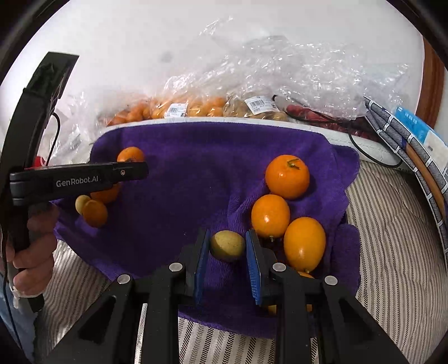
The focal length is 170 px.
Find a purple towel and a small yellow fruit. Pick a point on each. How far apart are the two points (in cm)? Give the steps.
Purple towel: pixel (206, 180), depth ≈ 19.1 cm
Small yellow fruit: pixel (227, 245), depth ≈ 10.7 cm
Difference across the image ≈ 5.2 cm
Depth difference = 19.1 − 10.7 = 8.4 cm
Total distance = √(difference across the image² + depth difference²) = √(5.2² + 8.4²) = 9.9 cm
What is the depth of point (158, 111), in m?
0.32
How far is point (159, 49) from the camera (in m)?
0.28
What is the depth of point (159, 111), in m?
0.32
